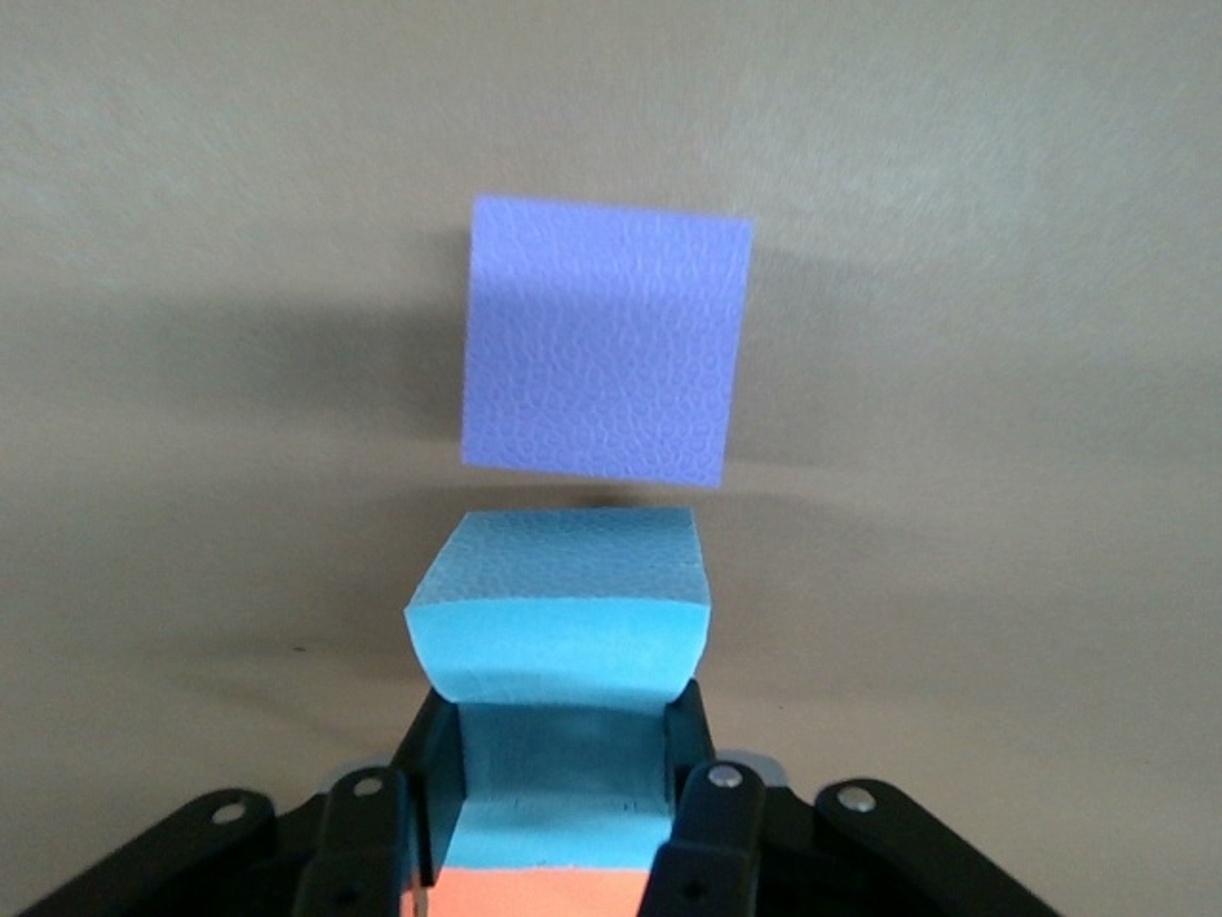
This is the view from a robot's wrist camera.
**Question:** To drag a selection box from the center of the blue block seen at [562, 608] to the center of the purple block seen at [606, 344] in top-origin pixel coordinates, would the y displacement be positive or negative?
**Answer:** negative

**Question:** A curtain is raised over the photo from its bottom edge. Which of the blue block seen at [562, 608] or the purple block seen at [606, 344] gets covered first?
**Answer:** the blue block

